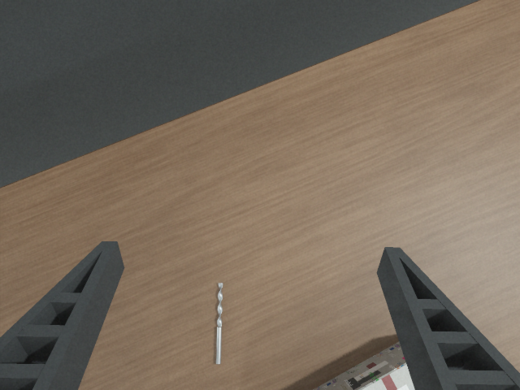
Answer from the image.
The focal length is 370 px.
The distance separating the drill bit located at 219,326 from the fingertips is 18.3 centimetres.
